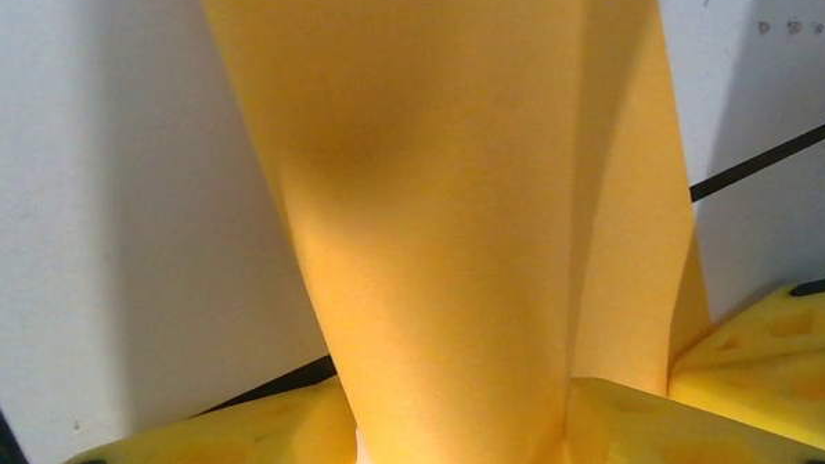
how far to the thin orange-yellow paper sheet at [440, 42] from gripper tips in each direction
1: left by 0 centimeters, down by 6 centimeters, forward by 2 centimeters
2: left by 0 centimeters, up by 6 centimeters, forward by 2 centimeters

2: left by 0 centimeters, up by 6 centimeters, forward by 2 centimeters

